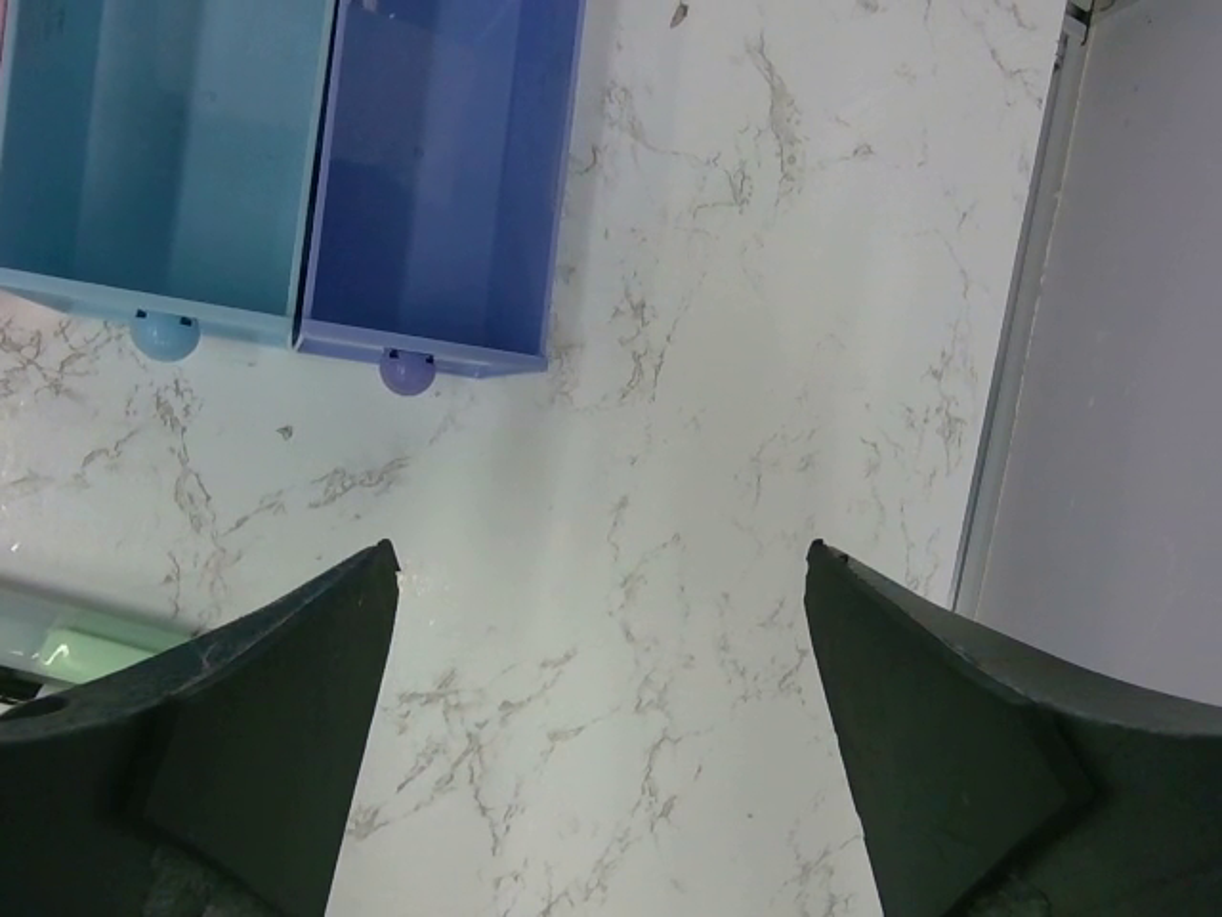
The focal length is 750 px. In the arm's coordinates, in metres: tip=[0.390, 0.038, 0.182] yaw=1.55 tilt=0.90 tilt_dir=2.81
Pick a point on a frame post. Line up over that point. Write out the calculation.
Frame post: pixel (1032, 287)
Going straight down, the gripper lands at: (454, 504)
Error right in the picture ≈ 0.367 m
Error up in the picture ≈ 0.120 m
Picture right, in the arm's axes = (cos(yaw), sin(yaw)) = (cos(1.55), sin(1.55)) = (0.021, 1.000)
Picture up, in the arm's axes = (-sin(yaw), cos(yaw)) = (-1.000, 0.021)
Move = error right * picture right + error up * picture up = 0.367 * (0.021, 1.000) + 0.120 * (-1.000, 0.021) = (-0.112, 0.370) m
Goal = tip + move = (0.390, 0.038) + (-0.112, 0.370) = (0.278, 0.408) m
Length of the move = sqrt((-0.112)^2 + 0.370^2) = 0.387 m
Lined up already (within 0.02 m)? 0.387 >= 0.02, so no
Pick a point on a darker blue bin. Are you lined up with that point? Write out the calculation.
Darker blue bin: pixel (449, 174)
Going straight down, the gripper lands at: (454, 504)
Error right in the picture ≈ -0.002 m
Error up in the picture ≈ 0.131 m
Picture right, in the arm's axes = (cos(yaw), sin(yaw)) = (cos(1.55), sin(1.55)) = (0.021, 1.000)
Picture up, in the arm's axes = (-sin(yaw), cos(yaw)) = (-1.000, 0.021)
Move = error right * picture right + error up * picture up = -0.002 * (0.021, 1.000) + 0.131 * (-1.000, 0.021) = (-0.131, 0.001) m
Goal = tip + move = (0.390, 0.038) + (-0.131, 0.001) = (0.259, 0.039) m
Length of the move = sqrt((-0.131)^2 + 0.001^2) = 0.131 m
Lined up (within 0.02 m)? 0.131 >= 0.02, so no
